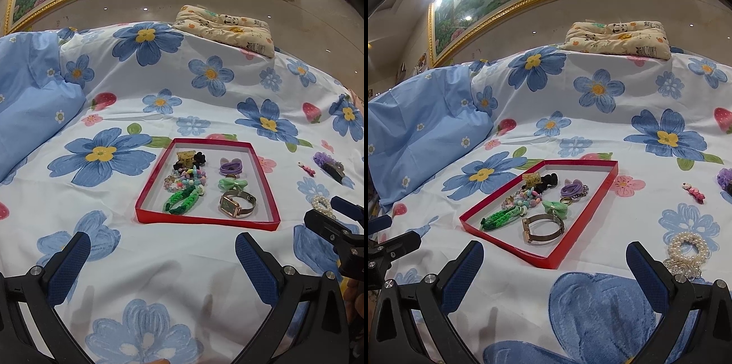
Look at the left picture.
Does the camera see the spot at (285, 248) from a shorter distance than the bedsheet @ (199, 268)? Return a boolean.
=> False
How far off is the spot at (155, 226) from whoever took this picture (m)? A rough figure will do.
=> Around 0.21 m.
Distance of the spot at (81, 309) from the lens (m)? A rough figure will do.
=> Around 0.11 m.
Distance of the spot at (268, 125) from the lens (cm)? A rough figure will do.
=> Around 60 cm.
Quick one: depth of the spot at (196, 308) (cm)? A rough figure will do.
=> Around 13 cm.
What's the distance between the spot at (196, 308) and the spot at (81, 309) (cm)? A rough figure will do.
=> Around 11 cm.
